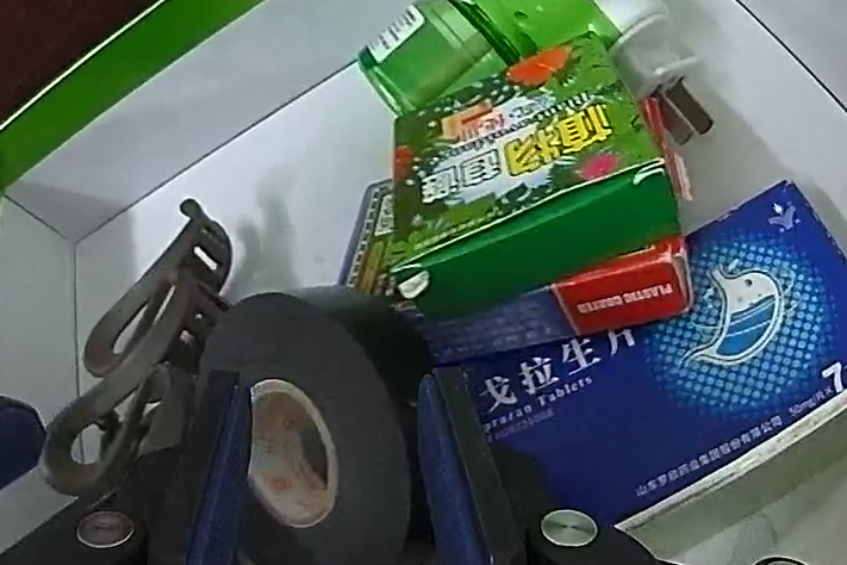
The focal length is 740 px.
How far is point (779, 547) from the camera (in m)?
0.121
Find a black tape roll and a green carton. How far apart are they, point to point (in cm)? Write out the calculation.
Black tape roll: pixel (303, 335), depth ~ 14.3 cm
Green carton: pixel (534, 174), depth ~ 14.2 cm
Offset across the image ~ 5.6 cm
Depth offset = 14.3 - 14.2 = 0.1 cm
Distance = sqrt(offset across the image**2 + depth offset**2) = sqrt(5.6**2 + 0.1**2) = 5.6 cm
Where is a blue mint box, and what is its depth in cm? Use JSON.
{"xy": [627, 416], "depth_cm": 14.0}
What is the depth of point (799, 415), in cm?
12.0
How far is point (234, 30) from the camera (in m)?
0.248
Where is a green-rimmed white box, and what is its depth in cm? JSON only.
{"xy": [846, 78], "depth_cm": 15.4}
